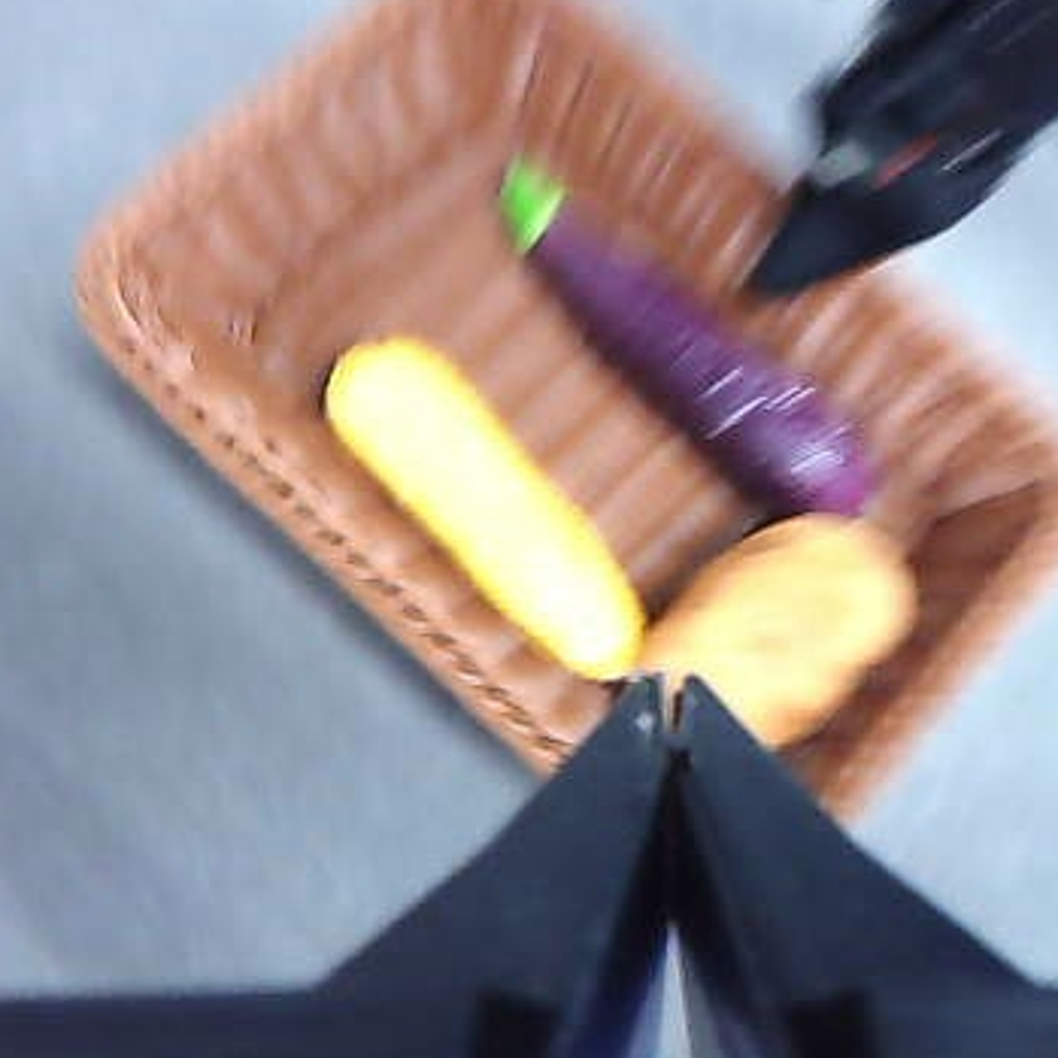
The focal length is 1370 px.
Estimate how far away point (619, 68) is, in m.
0.60
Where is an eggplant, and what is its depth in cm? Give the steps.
Location: (756, 413)
Opposite edges: (508, 175), (855, 513)
Size in pixels = √((855 - 508)² + (513 - 175)²) = 484 px
Physical size ≈ 21.9 cm
Depth = focal length × physical size / size in pixels = 1370 × 21.9 / 484 = 62.0 cm
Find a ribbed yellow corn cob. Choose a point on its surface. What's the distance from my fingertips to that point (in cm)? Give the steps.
Where the fingertips would meet: pixel (667, 722), depth ≈ 13.3 cm
Ribbed yellow corn cob: pixel (398, 404), depth ≈ 53.1 cm
Ahead = object depth - fingertip depth = 53.1 - 13.3 = 39.8 cm
Right of the fingertips ≈ -10.4 cm
Down from the fingertips ≈ -4.2 cm
Straight-line distance = √(ahead² + right² + down²) = √(39.8² + (-10.4)² + (-4.2)²) = 41.4 cm
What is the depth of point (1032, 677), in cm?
58.1
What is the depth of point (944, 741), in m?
0.56
